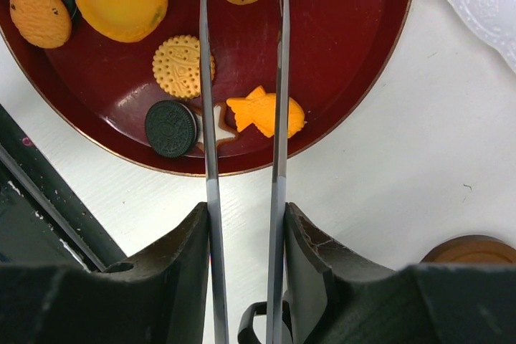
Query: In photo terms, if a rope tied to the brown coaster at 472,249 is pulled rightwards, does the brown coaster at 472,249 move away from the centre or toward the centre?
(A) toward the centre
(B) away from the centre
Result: B
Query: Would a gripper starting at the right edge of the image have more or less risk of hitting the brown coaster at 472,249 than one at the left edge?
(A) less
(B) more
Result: B
